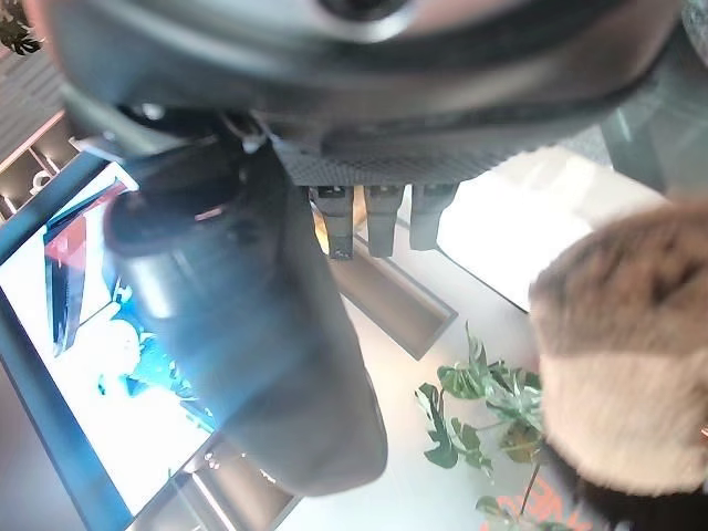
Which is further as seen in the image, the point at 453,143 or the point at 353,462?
the point at 353,462

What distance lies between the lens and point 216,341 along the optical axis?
0.197 feet

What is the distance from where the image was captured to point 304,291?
0.06 meters

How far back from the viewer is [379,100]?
4.5 centimetres

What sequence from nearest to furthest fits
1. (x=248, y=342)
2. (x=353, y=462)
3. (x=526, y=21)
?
(x=526, y=21) → (x=248, y=342) → (x=353, y=462)

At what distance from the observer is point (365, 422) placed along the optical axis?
0.269 feet

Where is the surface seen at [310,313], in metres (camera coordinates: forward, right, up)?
(0.063, -0.008, -0.007)

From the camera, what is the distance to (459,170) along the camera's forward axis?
7.0 cm

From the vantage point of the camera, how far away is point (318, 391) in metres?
0.07

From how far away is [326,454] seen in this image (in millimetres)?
80

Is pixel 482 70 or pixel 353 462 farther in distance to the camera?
pixel 353 462

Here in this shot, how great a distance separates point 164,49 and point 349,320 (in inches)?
2.22

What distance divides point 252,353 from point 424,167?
50mm

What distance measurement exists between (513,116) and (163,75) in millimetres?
48

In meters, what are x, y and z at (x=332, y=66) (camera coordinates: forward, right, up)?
(0.041, -0.002, 0.026)

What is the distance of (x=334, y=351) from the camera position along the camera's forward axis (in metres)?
0.07

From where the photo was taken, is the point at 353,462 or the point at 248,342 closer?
the point at 248,342

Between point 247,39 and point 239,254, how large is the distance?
1.13 inches

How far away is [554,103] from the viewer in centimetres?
4.7

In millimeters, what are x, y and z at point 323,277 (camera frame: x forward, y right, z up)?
(67, -6, 0)

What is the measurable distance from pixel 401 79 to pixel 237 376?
0.06 meters

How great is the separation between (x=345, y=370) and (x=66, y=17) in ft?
0.22

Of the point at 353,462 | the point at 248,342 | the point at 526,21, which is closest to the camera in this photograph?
the point at 526,21
